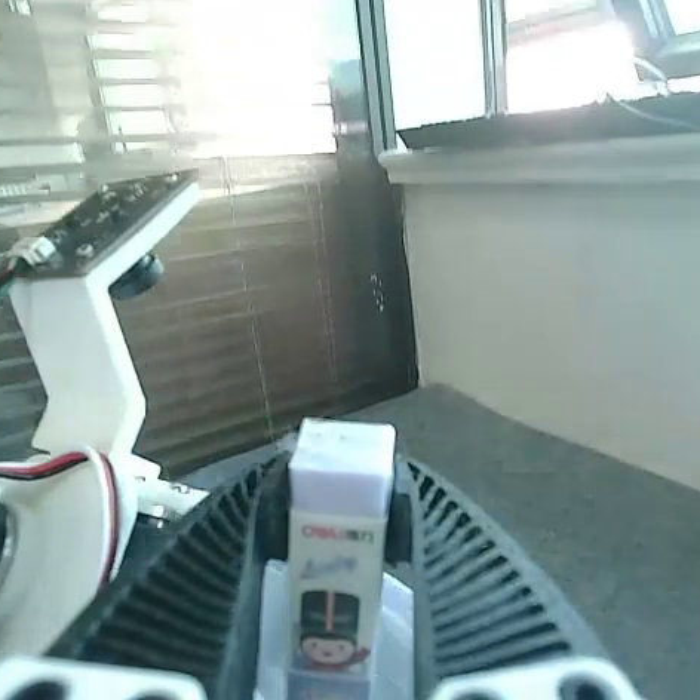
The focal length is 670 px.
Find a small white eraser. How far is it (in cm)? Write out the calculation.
Pixel: (334, 485)
Edges: (291, 464), (393, 472)
Apparent span = √((393 − 291)² + (472 − 464)²) = 102 px
Physical span ≈ 1.8 cm
Depth = focal length × physical span / apparent span = 670 × 1.8 / 102 = 11.8 cm
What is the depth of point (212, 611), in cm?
8.8
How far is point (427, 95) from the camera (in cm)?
79.6
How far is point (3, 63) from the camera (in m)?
0.57
